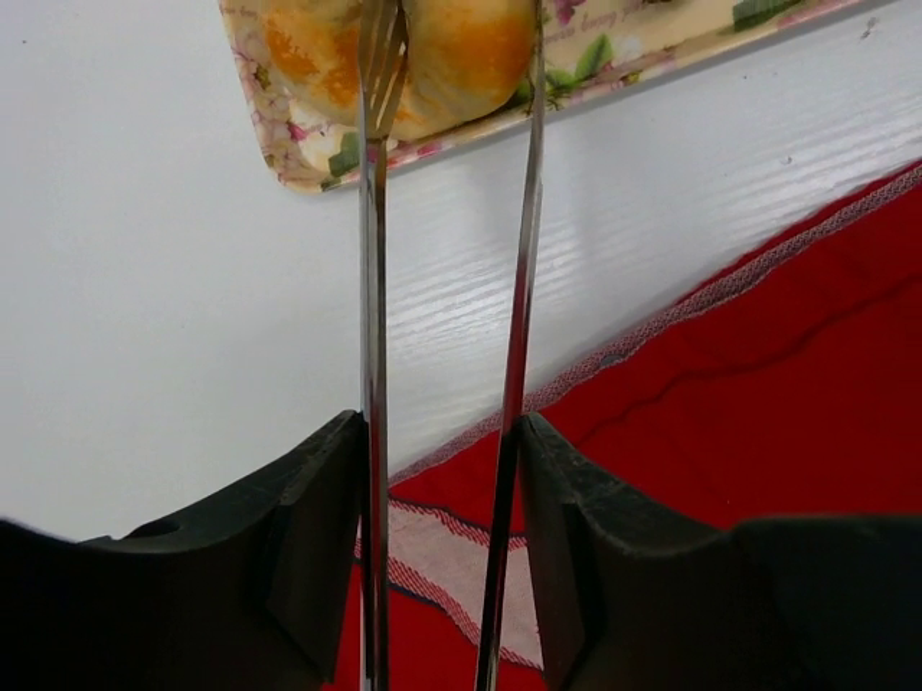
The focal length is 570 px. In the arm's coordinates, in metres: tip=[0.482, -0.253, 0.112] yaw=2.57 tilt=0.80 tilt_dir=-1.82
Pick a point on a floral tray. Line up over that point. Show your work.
Floral tray: pixel (607, 43)
Spot straight below the gripper: (517, 364)
Error right in the picture: about 0.034 m
Error up in the picture: about 0.118 m
Picture right, in the arm's axes = (cos(yaw), sin(yaw)) = (cos(2.57), sin(2.57)) = (-0.841, 0.541)
Picture up, in the arm's axes = (-sin(yaw), cos(yaw)) = (-0.541, -0.841)
Move = error right * picture right + error up * picture up = 0.034 * (-0.841, 0.541) + 0.118 * (-0.541, -0.841) = (-0.092, -0.081) m
New position = tip + move = (0.482, -0.253) + (-0.092, -0.081) = (0.390, -0.334) m
Distance to move = sqrt((-0.092)^2 + (-0.081)^2) = 0.123 m
Already lined up (within 0.02 m)? 0.123 >= 0.02, so no
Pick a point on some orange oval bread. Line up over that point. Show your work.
Orange oval bread: pixel (468, 53)
Spot straight below the gripper: (517, 364)
Error right in the picture: about -0.006 m
Error up in the picture: about 0.106 m
Picture right, in the arm's axes = (cos(yaw), sin(yaw)) = (cos(2.57), sin(2.57)) = (-0.841, 0.541)
Picture up, in the arm's axes = (-sin(yaw), cos(yaw)) = (-0.541, -0.841)
Move = error right * picture right + error up * picture up = -0.006 * (-0.841, 0.541) + 0.106 * (-0.541, -0.841) = (-0.052, -0.092) m
New position = tip + move = (0.482, -0.253) + (-0.052, -0.092) = (0.430, -0.345) m
Distance to move = sqrt((-0.052)^2 + (-0.092)^2) = 0.106 m
Already lined up (within 0.02 m)? 0.106 >= 0.02, so no
